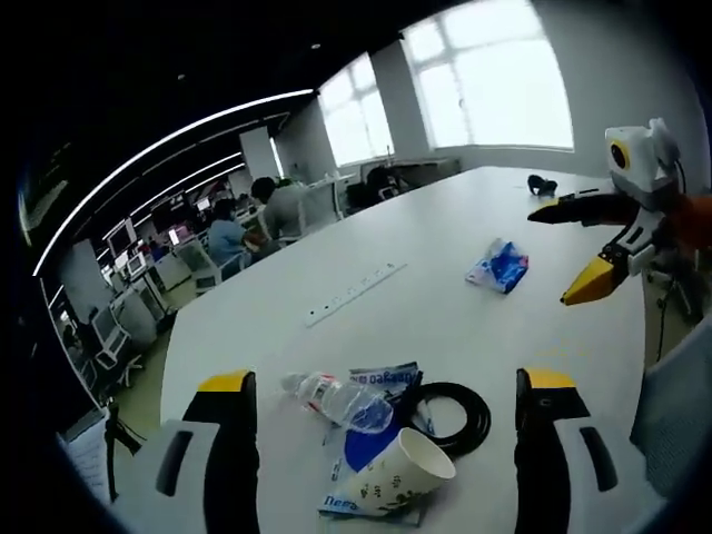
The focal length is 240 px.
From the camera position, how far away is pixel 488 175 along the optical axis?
1.37m

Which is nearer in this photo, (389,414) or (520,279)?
(389,414)

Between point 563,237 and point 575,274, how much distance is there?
0.632 ft

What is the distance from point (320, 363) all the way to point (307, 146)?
556.2cm

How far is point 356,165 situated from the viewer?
12.488ft

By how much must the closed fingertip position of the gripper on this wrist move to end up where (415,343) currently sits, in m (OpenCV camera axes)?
(0.060, 0.060, 0.240)

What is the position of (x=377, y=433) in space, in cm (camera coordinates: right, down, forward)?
(-0.2, 18.0, 22.4)

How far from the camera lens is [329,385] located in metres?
0.26

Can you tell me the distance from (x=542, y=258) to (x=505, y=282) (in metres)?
0.16

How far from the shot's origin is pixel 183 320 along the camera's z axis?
0.63m

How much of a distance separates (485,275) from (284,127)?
6749 millimetres

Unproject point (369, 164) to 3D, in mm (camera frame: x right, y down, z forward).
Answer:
(-126, -1460, 2882)

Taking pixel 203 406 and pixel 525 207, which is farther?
pixel 525 207

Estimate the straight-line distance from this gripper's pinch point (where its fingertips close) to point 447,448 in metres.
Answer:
0.17

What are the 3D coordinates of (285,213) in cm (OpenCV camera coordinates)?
(-76.9, -50.2, 177.4)

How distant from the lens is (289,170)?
231.93 inches

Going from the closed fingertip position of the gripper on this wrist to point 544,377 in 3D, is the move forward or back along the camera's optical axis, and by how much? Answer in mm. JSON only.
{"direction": "back", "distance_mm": 43}

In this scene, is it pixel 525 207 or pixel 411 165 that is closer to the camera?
pixel 525 207

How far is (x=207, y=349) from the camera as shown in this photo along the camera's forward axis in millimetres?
459

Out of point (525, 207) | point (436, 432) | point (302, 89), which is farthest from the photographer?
point (302, 89)

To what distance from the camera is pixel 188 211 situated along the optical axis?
2.26 meters

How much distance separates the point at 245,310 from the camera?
1.915 ft

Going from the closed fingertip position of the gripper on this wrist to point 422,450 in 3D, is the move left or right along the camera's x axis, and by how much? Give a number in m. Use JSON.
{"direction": "right", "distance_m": 0.042}

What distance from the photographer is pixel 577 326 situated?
0.28 m

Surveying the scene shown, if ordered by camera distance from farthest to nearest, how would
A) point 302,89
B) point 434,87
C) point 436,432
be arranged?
point 302,89
point 434,87
point 436,432

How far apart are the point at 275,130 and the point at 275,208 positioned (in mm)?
5286

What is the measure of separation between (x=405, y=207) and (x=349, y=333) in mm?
768
